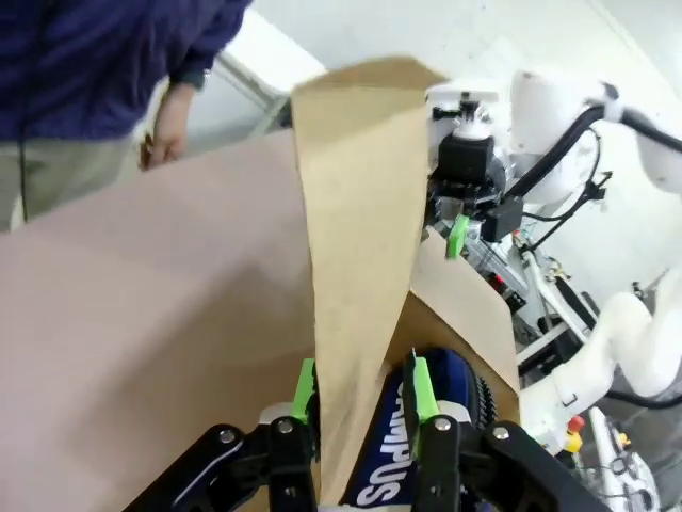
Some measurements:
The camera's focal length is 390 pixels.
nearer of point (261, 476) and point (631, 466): point (261, 476)
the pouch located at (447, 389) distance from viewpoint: 29.5 cm
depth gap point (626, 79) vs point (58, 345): 204.4 cm
